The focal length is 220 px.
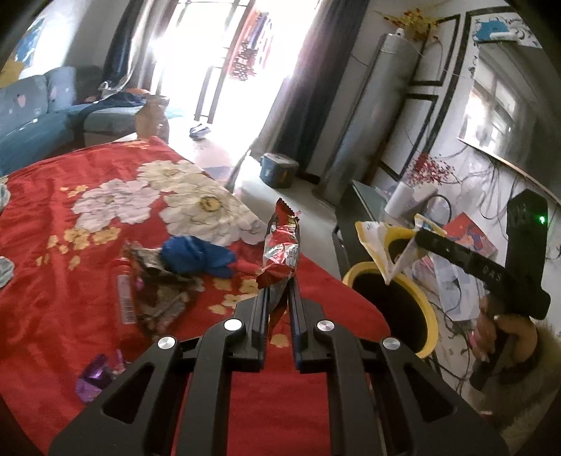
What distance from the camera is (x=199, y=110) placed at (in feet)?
6.890

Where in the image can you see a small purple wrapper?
(95, 379)

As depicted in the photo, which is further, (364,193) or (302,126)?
(302,126)

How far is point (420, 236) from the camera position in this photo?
188 mm

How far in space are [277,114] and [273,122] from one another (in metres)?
0.089

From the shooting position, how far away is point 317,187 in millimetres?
2087

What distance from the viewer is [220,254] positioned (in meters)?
0.257

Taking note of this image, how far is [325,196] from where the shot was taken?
6.630 ft

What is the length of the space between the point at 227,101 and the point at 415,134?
7.191ft

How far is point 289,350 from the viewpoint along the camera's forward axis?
0.204 metres

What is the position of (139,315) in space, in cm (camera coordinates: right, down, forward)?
(-13.1, 8.0, 15.9)

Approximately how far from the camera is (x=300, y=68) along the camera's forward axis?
156.2cm

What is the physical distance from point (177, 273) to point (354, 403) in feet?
0.691

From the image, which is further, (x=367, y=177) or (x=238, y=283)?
(x=367, y=177)

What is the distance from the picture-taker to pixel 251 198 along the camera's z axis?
1.679 meters

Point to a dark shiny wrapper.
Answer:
(158, 284)

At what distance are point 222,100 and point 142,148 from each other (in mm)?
2248

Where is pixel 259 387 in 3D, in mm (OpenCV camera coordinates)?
(-18, 147, 162)

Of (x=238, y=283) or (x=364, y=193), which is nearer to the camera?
(x=238, y=283)

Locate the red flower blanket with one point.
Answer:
(88, 218)
